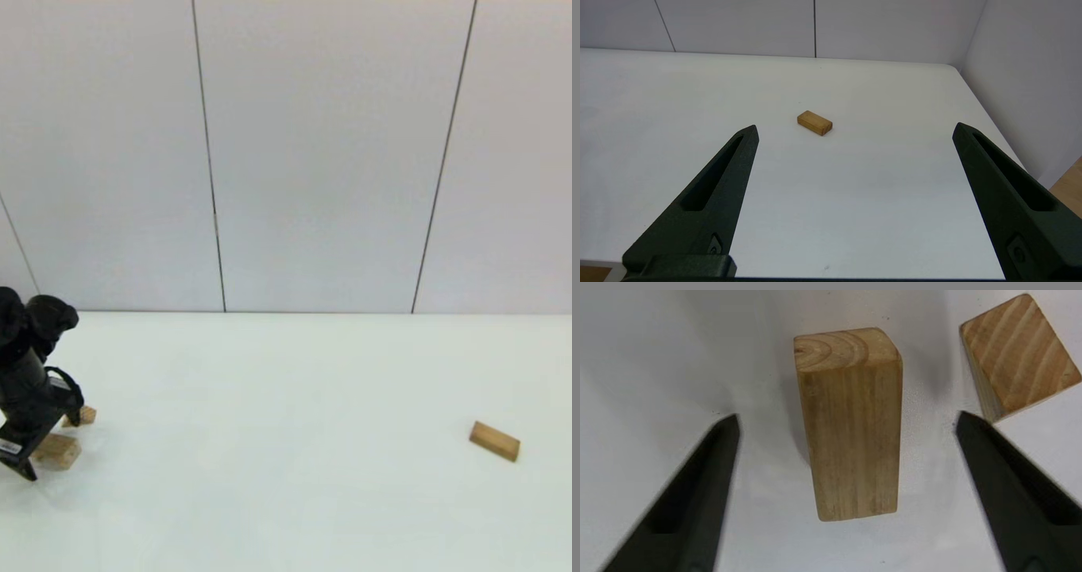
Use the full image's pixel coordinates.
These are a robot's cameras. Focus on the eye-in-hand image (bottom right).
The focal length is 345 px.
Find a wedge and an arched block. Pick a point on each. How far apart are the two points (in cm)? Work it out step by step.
Wedge: pixel (1019, 355), depth ≈ 11.2 cm
Arched block: pixel (848, 446), depth ≈ 10.3 cm
Offset in the image plane ≈ 6.4 cm
Depth offset = 11.2 − 10.3 = 0.9 cm
Total distance = √(offset in the image plane² + depth offset²) = √(6.4² + 0.9²) = 6.5 cm
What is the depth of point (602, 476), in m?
0.141
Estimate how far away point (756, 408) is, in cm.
13.0
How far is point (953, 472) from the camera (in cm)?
15.9
